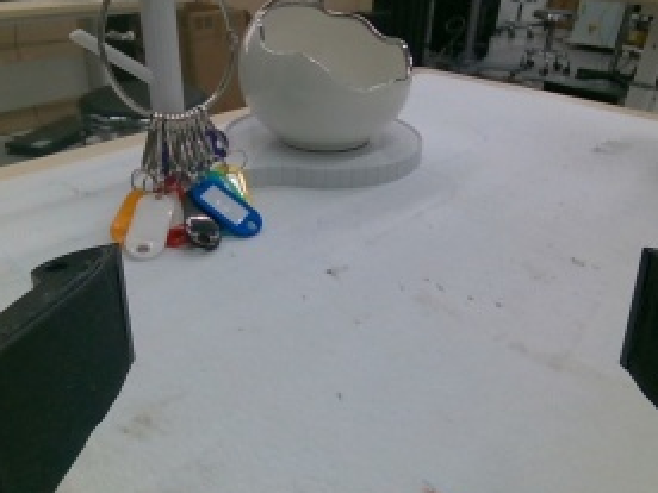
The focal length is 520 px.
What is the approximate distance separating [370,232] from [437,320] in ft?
0.301

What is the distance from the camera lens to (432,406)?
20.3 centimetres

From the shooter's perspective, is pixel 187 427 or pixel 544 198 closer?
pixel 187 427

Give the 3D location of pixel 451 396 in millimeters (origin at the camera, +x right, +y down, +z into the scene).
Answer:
(49, 60, 208)

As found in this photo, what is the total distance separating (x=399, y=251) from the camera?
12.04 inches

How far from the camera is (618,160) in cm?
46.5

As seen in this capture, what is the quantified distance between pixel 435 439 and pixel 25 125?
2.315 meters

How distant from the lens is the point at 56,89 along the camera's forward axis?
5.752ft

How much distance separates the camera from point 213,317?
0.245 meters

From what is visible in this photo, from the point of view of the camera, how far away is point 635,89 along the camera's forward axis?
5.789 ft

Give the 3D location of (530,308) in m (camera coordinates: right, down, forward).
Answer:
(0.102, 0.031, 0.262)

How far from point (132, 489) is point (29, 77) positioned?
1845 millimetres

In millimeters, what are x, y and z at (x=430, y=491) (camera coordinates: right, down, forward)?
(33, 80, 171)

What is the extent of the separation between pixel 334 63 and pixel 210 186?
0.600ft

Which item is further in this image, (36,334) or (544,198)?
(544,198)

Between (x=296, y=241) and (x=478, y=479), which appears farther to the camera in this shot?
(x=296, y=241)

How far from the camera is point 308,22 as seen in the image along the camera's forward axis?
41.4cm

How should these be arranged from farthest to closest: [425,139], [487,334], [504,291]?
[425,139], [504,291], [487,334]

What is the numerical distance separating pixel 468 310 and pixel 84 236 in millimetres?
222

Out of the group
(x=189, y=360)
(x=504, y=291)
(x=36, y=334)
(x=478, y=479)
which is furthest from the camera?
(x=504, y=291)

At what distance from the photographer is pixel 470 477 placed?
0.577 feet

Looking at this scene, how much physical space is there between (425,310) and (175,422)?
0.421 feet

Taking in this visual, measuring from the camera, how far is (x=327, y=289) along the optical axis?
0.881 feet
